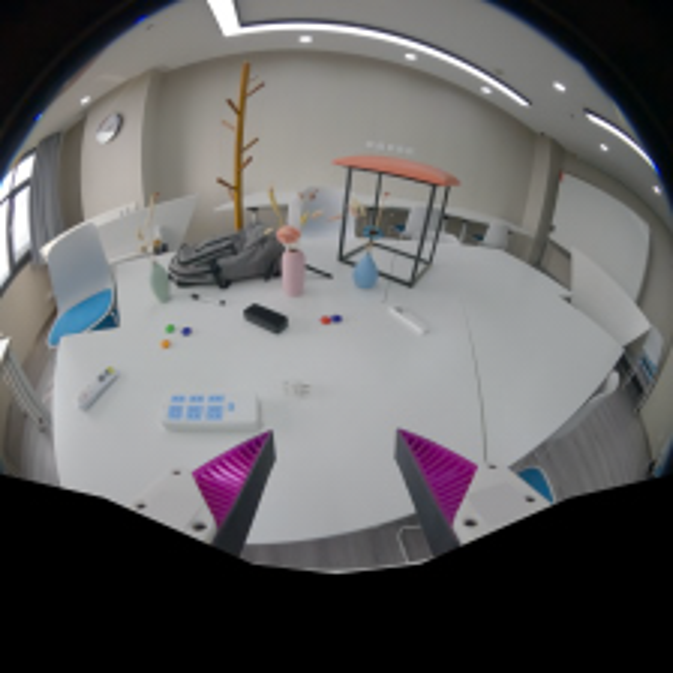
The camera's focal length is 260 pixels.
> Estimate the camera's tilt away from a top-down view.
51°
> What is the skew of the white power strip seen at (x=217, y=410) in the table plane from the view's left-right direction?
11°
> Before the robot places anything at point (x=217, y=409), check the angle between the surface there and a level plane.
0°
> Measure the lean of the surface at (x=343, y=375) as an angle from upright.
90°
